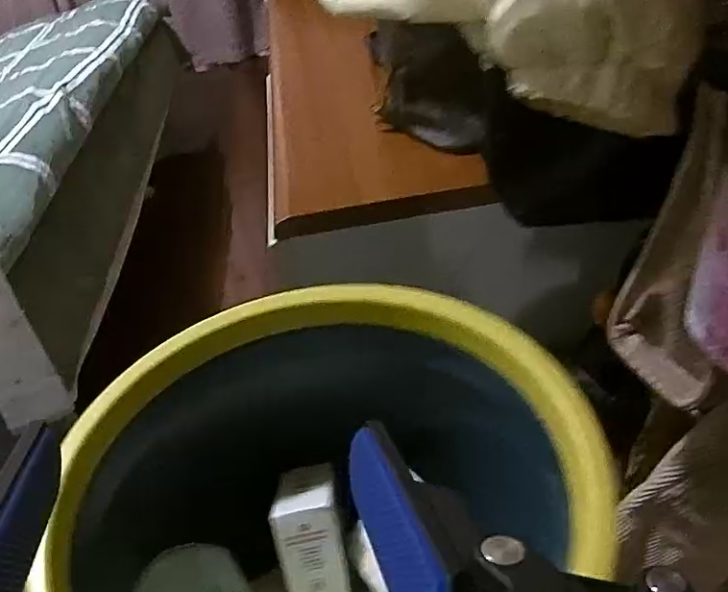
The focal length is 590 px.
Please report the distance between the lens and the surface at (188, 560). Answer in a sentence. The surface at (188, 560) lies at roughly 25.2 cm from the camera.
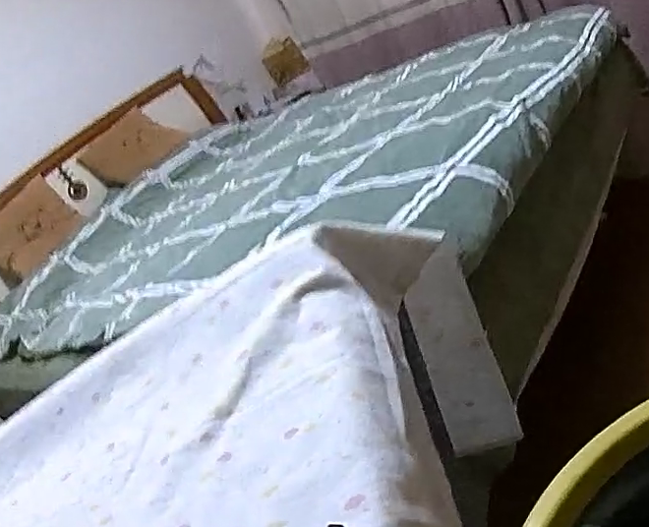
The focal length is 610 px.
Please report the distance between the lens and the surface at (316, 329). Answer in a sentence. The surface at (316, 329) lies at roughly 35.3 cm from the camera.
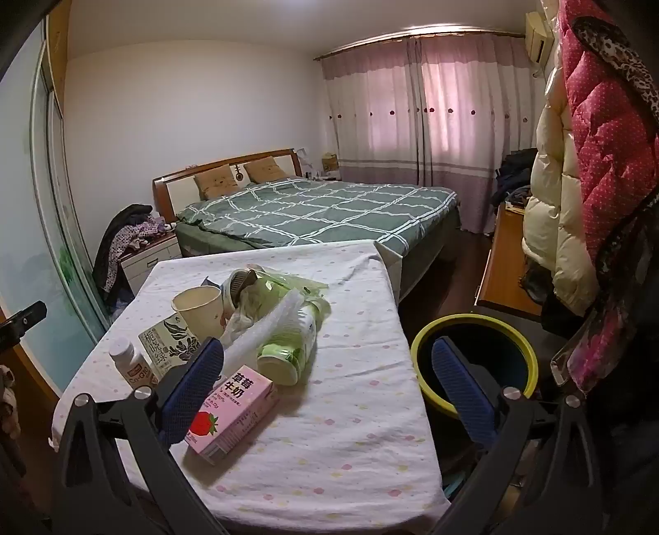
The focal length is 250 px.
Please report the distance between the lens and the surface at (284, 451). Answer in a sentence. The surface at (284, 451) lies at roughly 21.0 cm from the camera.
